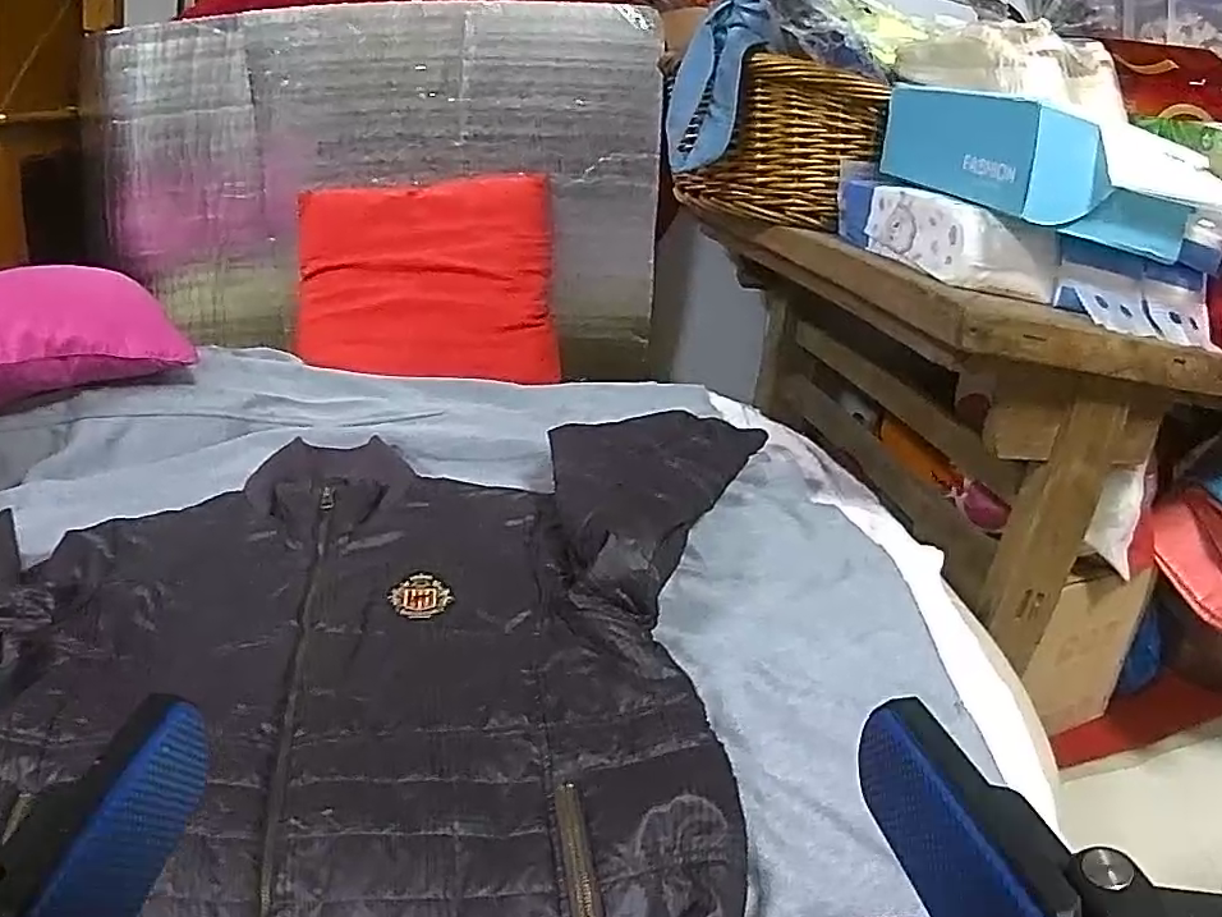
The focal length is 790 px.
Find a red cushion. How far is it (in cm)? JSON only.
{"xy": [432, 276], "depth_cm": 116.2}
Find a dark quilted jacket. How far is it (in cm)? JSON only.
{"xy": [387, 743], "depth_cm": 45.1}
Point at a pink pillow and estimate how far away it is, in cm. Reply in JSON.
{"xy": [30, 340], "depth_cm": 75.9}
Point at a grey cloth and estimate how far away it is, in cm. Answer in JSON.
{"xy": [809, 666], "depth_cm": 54.7}
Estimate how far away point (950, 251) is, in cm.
62.7
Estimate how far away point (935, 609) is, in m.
0.615
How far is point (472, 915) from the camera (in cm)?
35.7
